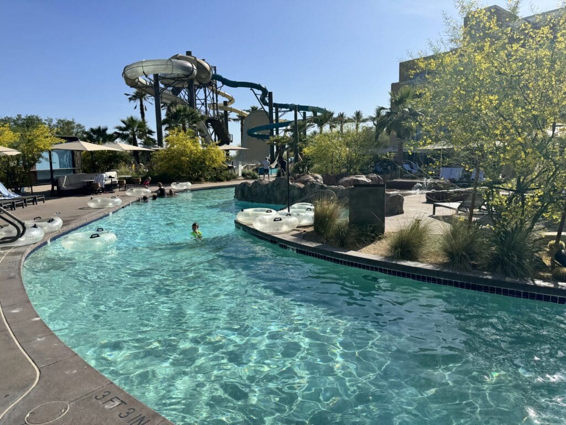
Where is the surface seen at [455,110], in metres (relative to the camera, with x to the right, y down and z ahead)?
(3.01, -1.77, 6.27)

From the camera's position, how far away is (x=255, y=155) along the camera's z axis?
46.7 m

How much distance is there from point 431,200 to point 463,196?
1.08 meters

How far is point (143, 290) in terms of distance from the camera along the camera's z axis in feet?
20.0

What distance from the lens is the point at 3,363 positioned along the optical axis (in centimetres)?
308

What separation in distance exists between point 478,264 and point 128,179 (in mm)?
21615

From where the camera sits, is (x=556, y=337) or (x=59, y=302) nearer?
(x=556, y=337)

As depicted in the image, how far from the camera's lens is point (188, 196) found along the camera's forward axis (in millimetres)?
18703

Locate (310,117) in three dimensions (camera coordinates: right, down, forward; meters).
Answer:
(2.51, -8.52, 32.31)

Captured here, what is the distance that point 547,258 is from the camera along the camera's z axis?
6.00 m

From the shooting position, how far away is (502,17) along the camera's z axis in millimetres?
7000

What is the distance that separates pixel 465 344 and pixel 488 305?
1267 mm

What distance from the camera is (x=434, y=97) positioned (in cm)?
723

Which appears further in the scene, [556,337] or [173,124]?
[173,124]

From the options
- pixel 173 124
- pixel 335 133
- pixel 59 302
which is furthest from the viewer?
pixel 173 124

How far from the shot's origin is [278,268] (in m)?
7.07

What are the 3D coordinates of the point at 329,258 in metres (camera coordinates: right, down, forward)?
(0.92, 0.91, 7.11)

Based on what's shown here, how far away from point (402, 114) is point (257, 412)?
22851 mm

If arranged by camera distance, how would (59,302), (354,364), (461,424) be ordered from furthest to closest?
(59,302), (354,364), (461,424)

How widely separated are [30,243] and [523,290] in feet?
30.7

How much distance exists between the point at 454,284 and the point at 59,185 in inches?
681

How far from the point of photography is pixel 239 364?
394 centimetres

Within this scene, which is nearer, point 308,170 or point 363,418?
point 363,418
